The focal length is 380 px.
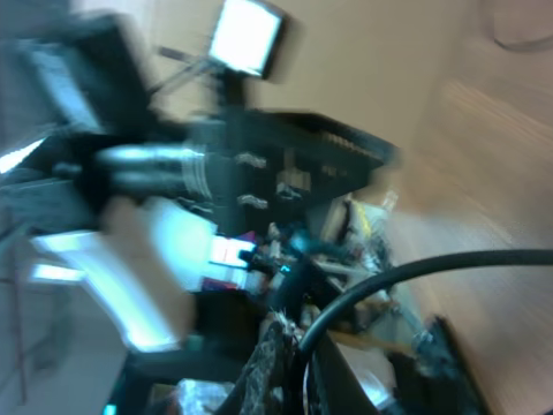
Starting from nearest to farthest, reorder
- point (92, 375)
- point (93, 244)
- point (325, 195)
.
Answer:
point (325, 195) < point (93, 244) < point (92, 375)

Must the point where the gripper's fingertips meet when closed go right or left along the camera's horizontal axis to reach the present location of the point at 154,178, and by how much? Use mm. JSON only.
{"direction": "left", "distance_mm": 86}

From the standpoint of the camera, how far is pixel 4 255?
12.351ft

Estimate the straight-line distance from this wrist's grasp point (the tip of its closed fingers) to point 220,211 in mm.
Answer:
111

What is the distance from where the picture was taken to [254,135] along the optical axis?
0.589 feet

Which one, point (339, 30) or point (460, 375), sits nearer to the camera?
point (460, 375)

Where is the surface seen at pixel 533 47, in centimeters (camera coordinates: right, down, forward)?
(42.1, -26.1, 57.2)

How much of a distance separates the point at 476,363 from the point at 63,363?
16.168ft

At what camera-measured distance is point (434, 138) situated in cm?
83.4

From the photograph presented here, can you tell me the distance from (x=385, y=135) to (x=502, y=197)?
0.400 m

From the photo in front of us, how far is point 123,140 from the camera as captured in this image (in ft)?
0.832

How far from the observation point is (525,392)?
0.451 meters

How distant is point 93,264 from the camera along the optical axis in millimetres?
309

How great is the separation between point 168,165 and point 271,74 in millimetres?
87

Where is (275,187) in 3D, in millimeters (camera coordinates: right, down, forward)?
(0, -10, 187)

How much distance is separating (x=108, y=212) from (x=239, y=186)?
14.8 cm

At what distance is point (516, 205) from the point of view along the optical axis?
537 mm

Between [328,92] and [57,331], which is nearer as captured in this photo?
[328,92]

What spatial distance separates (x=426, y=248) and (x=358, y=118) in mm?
353

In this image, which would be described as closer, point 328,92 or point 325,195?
point 325,195

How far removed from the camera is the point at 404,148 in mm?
936

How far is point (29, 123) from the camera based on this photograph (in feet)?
10.735

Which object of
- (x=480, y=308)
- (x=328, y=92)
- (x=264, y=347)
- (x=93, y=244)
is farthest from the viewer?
(x=328, y=92)

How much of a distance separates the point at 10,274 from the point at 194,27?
4.014m

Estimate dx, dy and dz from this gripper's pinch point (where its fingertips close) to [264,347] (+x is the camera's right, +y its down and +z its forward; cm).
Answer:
(-1.0, -0.5, -1.6)

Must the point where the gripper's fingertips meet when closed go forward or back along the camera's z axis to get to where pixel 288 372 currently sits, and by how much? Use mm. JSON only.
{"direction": "back", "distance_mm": 24}

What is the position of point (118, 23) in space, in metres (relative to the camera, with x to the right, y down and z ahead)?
(-0.090, -0.106, 0.221)
